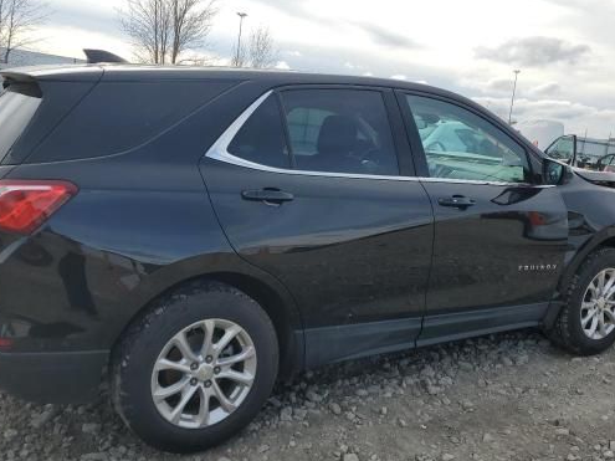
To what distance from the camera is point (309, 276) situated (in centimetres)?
291

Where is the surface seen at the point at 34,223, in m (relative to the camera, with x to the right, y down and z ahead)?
(-1.00, -0.03, 2.30)

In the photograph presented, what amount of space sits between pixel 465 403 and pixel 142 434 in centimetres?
179

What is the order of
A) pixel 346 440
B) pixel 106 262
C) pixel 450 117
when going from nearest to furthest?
pixel 106 262, pixel 346 440, pixel 450 117

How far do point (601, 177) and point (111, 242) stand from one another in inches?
135

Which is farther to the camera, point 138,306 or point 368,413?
point 368,413

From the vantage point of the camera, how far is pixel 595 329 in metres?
4.27

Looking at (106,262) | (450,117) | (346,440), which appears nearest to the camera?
(106,262)

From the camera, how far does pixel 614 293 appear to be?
14.2 feet

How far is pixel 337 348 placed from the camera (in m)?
3.12

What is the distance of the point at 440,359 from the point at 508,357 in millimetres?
489

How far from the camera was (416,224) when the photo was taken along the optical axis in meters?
3.24

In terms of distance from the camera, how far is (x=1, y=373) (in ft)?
7.74

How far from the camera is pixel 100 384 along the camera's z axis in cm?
253

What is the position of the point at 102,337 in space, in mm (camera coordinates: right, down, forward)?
(-800, 417, 2451)

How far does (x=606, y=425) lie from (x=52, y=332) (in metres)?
2.80

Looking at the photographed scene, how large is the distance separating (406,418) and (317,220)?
116cm

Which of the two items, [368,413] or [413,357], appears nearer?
[368,413]

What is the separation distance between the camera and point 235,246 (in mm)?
2660

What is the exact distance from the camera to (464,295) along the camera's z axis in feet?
11.6

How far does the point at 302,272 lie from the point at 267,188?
414 mm

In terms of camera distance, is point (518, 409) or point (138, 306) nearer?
point (138, 306)

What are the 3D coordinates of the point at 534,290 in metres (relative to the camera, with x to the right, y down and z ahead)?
(1.37, 0.36, 3.92)
